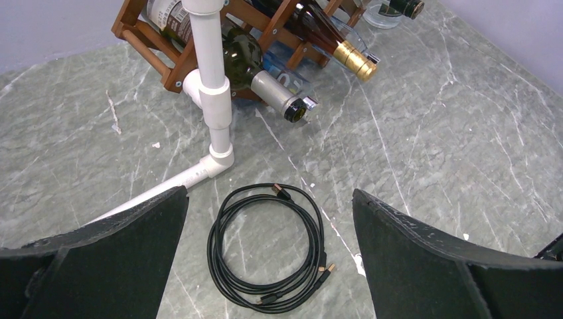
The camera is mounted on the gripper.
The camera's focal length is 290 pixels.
**Looking down from my wrist, is the gold cap at 346,54 off to my left?**
No

**From where this photo was taken, how far away is the gold cap at 346,54? Report lengths in centimetres. Number only.**
41.4

**Need the left-right offset of the wine rack at 131,29 wrt the fingertips. Report lengths in centimetres.**
left 18.7

**Along the approach vector, what's the offset from the TCP to the wine rack at 131,29? Report lengths in centimetres. Number only.**
27.6

